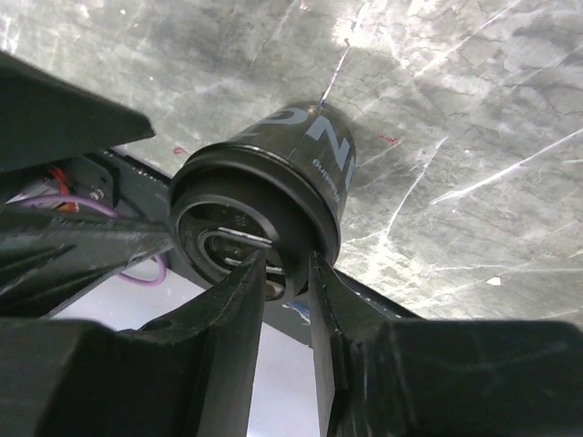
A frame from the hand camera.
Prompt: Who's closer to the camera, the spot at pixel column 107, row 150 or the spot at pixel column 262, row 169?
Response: The spot at pixel column 262, row 169.

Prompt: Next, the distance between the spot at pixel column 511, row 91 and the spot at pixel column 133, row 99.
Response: Approx. 26.4cm.

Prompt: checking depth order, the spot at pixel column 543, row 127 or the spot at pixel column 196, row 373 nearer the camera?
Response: The spot at pixel column 196, row 373.

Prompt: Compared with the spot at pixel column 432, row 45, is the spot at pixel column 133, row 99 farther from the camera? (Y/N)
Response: Y.

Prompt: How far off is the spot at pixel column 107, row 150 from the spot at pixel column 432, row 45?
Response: Approx. 29.0cm.

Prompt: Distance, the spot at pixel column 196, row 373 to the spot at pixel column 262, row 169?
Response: Approx. 9.7cm.

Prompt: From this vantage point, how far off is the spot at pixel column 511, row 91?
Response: Approx. 18.8cm.

